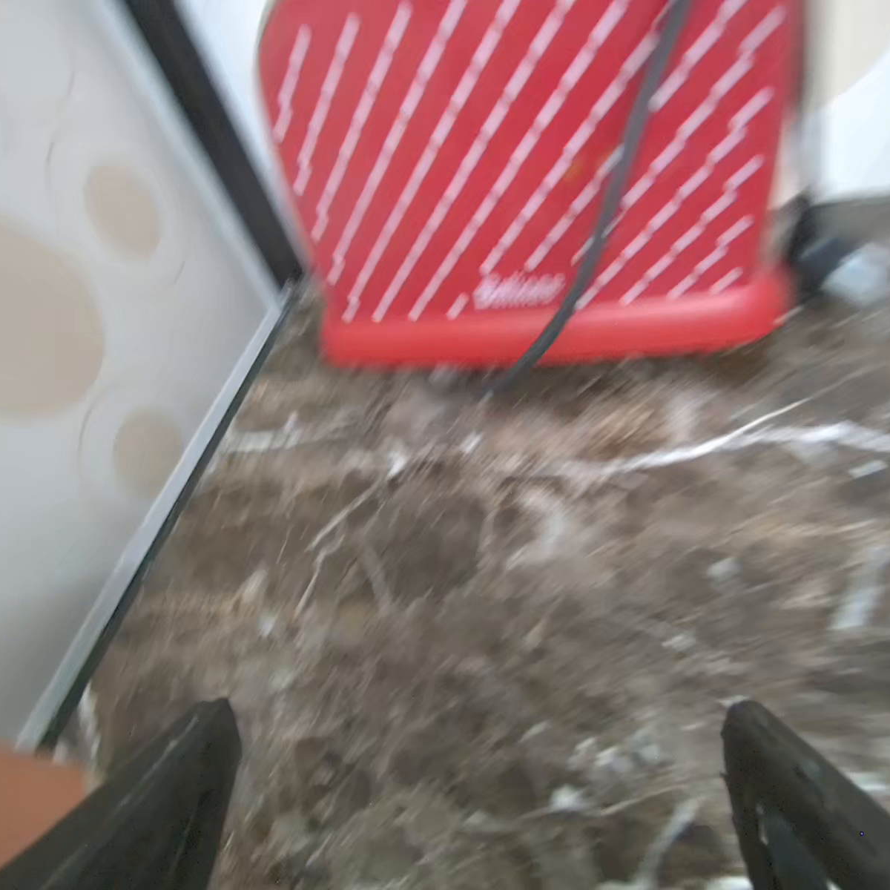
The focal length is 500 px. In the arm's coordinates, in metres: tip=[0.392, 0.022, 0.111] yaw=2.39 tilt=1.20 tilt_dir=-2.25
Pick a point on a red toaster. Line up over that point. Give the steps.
Red toaster: pixel (524, 177)
Going straight down, the gripper lands at: (536, 811)
Error right in the image ≈ 0.024 m (as if seen from straight overhead; perspective puts the point's pixel left of the landing spot)
Error up in the image ≈ 0.215 m
Image right, in the arm's axes = (cos(yaw), sin(yaw)) = (cos(2.39), sin(2.39)) = (-0.731, 0.683)
Image up, in the arm's axes = (-sin(yaw), cos(yaw)) = (-0.683, -0.731)
Move = error right × image right + error up × image up = 0.024 × (-0.731, 0.683) + 0.215 × (-0.683, -0.731) = (-0.164, -0.141) m
Goal = tip + move = (0.392, 0.022) + (-0.164, -0.141) = (0.228, -0.119) m
Distance to move = √((-0.164)² + (-0.141)²) = 0.216 m
Already lined up (within 0.02 m)? 0.216 ≥ 0.02, so no
